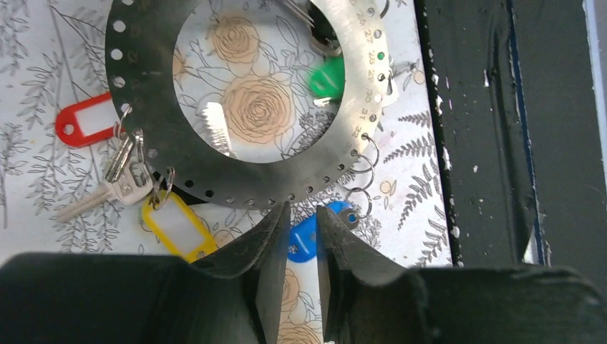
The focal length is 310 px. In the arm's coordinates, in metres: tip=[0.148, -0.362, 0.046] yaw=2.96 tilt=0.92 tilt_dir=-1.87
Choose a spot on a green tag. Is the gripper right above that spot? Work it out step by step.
Green tag: pixel (327, 80)
Spot straight below the gripper: (292, 208)
Error right in the image ≈ 0.020 m
Error up in the image ≈ 0.076 m
Image right, in the arm's axes = (cos(yaw), sin(yaw)) = (cos(2.96), sin(2.96)) = (-0.984, 0.181)
Image up, in the arm's axes = (-sin(yaw), cos(yaw)) = (-0.181, -0.984)
Move = error right × image right + error up × image up = 0.020 × (-0.984, 0.181) + 0.076 × (-0.181, -0.984) = (-0.033, -0.071) m
Goal = tip + move = (0.148, -0.362) + (-0.033, -0.071) = (0.115, -0.433) m
Distance to move = √((-0.033)² + (-0.071)²) = 0.078 m
Lined up (within 0.02 m)? 0.078 ≥ 0.02, so no
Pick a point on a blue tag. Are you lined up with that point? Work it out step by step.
Blue tag: pixel (302, 238)
Spot straight below the gripper: (292, 208)
Error right in the image ≈ 0.006 m
Error up in the image ≈ -0.017 m
Image right, in the arm's axes = (cos(yaw), sin(yaw)) = (cos(2.96), sin(2.96)) = (-0.984, 0.181)
Image up, in the arm's axes = (-sin(yaw), cos(yaw)) = (-0.181, -0.984)
Move = error right × image right + error up × image up = 0.006 × (-0.984, 0.181) + (-0.017) × (-0.181, -0.984) = (-0.003, 0.018) m
Goal = tip + move = (0.148, -0.362) + (-0.003, 0.018) = (0.145, -0.344) m
Distance to move = √((-0.003)² + 0.018²) = 0.018 m
Lined up (within 0.02 m)? 0.018 < 0.02, so yes
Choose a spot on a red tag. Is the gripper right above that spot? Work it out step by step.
Red tag: pixel (70, 132)
Spot straight below the gripper: (292, 208)
Error right in the image ≈ -0.118 m
Error up in the image ≈ 0.040 m
Image right, in the arm's axes = (cos(yaw), sin(yaw)) = (cos(2.96), sin(2.96)) = (-0.984, 0.181)
Image up, in the arm's axes = (-sin(yaw), cos(yaw)) = (-0.181, -0.984)
Move = error right × image right + error up × image up = -0.118 × (-0.984, 0.181) + 0.040 × (-0.181, -0.984) = (0.109, -0.061) m
Goal = tip + move = (0.148, -0.362) + (0.109, -0.061) = (0.257, -0.423) m
Distance to move = √(0.109² + (-0.061)²) = 0.125 m
Lined up (within 0.02 m)? 0.125 ≥ 0.02, so no
